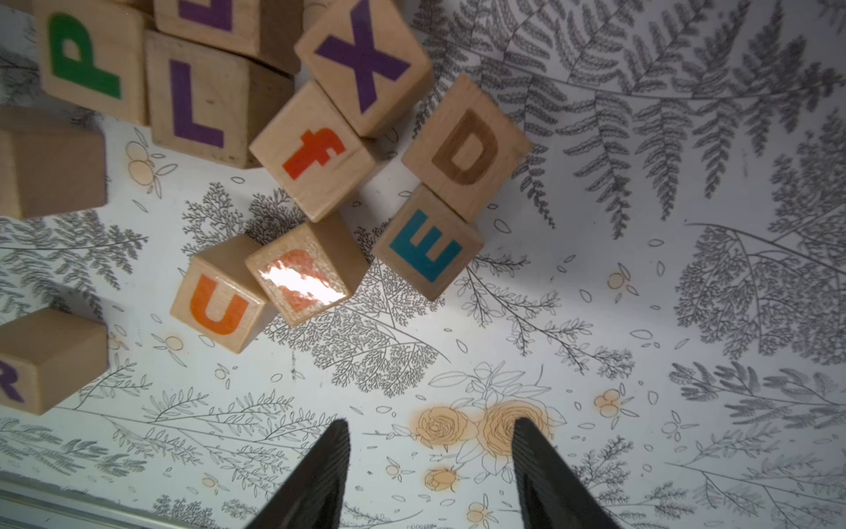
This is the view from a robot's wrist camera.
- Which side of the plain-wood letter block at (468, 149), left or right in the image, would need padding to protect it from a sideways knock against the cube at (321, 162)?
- Left.
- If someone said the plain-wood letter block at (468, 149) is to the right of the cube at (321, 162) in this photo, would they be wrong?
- No.
